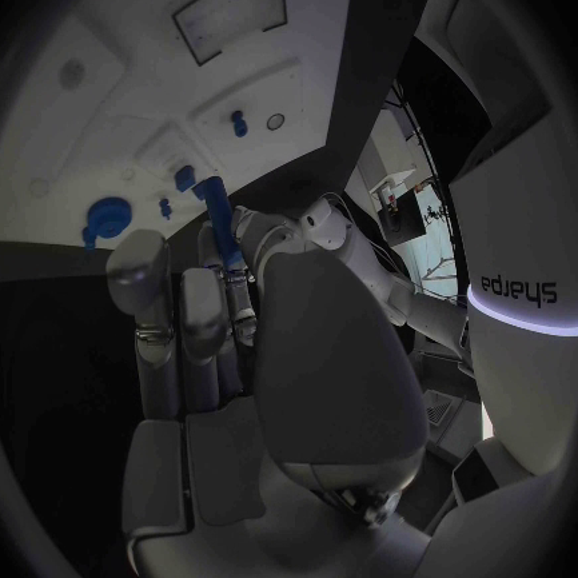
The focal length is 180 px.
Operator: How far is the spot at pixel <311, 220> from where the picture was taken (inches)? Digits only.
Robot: 13.8
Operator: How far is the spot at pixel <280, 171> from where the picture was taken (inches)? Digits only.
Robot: 11.8
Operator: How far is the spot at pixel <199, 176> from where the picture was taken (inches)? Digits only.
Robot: 8.0
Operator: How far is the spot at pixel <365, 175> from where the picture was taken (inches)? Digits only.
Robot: 57.0
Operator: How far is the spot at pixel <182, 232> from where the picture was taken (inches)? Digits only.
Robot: 12.6
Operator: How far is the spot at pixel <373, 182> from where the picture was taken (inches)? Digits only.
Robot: 55.8
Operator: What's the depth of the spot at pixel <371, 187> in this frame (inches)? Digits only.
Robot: 57.1
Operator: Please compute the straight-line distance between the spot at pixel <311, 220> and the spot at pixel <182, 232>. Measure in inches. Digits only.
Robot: 10.4
